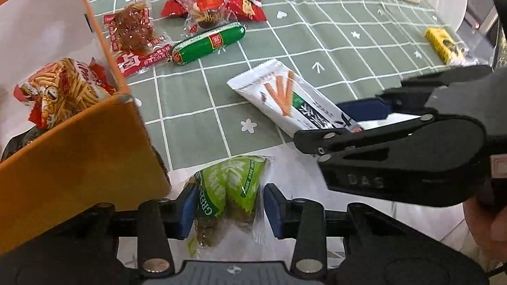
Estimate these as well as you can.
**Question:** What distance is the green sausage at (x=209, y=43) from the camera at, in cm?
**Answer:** 24.9 cm.

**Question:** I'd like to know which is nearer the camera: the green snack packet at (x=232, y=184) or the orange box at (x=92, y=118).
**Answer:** The orange box.

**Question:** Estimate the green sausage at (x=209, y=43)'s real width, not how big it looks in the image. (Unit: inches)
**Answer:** 0.9 in.

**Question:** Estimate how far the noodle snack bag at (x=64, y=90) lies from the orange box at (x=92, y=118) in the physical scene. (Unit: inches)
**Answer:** 4.8 in.

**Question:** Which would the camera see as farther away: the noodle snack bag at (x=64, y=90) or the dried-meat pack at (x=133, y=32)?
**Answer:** The dried-meat pack.

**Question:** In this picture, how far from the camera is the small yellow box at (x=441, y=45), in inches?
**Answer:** 12.0 in.

